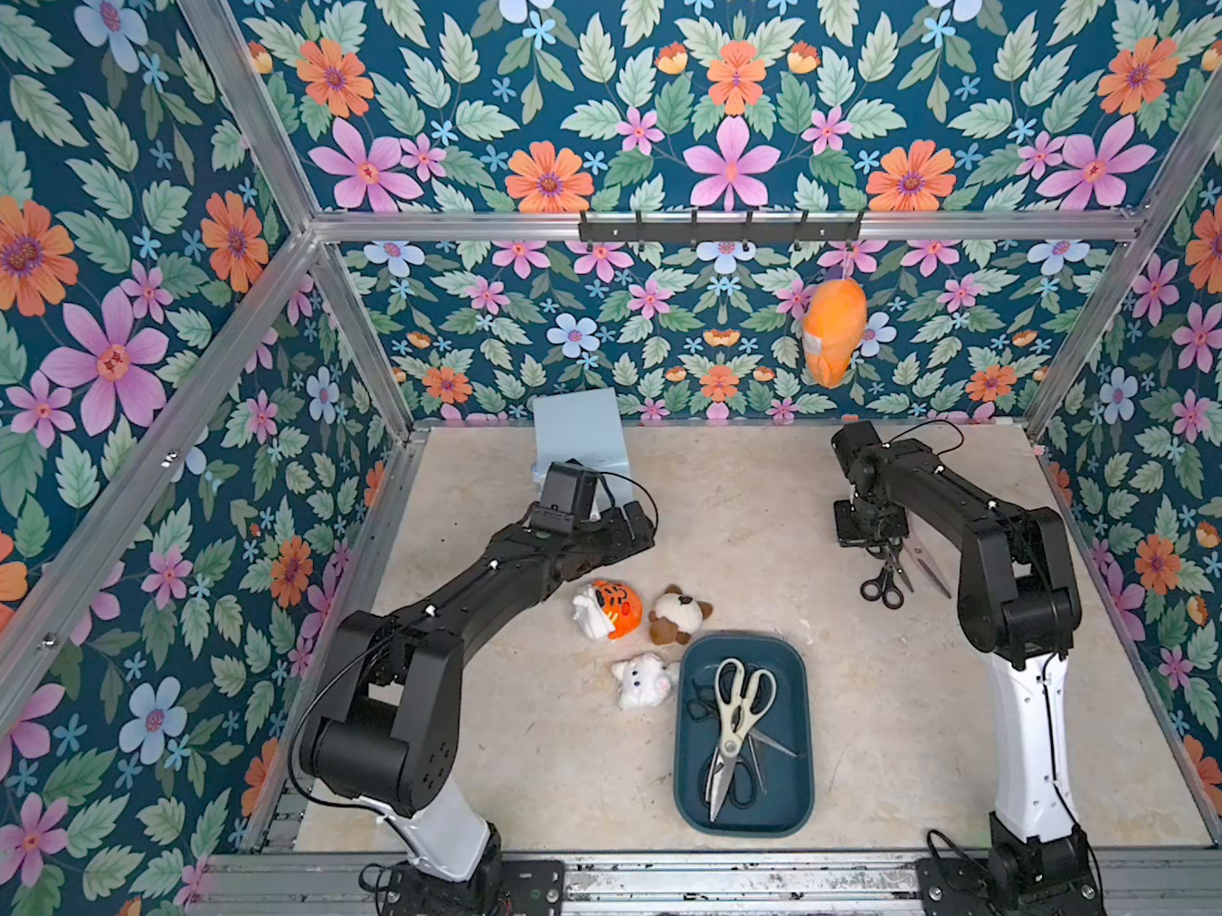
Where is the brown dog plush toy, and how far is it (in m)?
(675, 617), 0.942 m
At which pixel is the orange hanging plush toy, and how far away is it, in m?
(836, 312), 0.985 m
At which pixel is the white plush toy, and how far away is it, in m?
(646, 681), 0.879 m
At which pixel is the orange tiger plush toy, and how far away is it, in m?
(607, 610), 0.926 m
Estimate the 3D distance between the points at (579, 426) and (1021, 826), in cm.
73.9
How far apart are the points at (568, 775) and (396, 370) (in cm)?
75.2
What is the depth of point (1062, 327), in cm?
111.3
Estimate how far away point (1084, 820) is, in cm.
80.6
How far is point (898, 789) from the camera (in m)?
0.833
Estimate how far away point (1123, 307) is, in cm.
103.0
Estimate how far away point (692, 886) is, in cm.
76.8
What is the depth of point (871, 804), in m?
0.820
